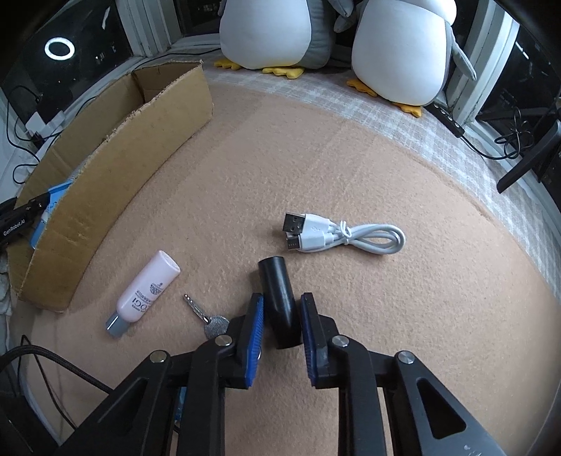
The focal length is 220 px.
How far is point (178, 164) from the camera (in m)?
0.168
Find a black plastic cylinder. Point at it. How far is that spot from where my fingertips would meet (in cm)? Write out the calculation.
Where the fingertips would meet: pixel (283, 303), depth: about 12.9 cm
Black plastic cylinder: pixel (279, 306), depth: about 10.8 cm
Forward = object depth - fingertip depth = 10.8 - 12.9 = -2.1 cm
Right of the fingertips: about -0.2 cm
Down from the fingertips: about -0.5 cm
Straight-line distance = sqrt(forward^2 + right^2 + down^2) = sqrt((-2.1)^2 + (-0.2)^2 + (-0.5)^2) = 2.2 cm
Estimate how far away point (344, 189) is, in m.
0.155
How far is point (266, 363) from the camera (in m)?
0.114
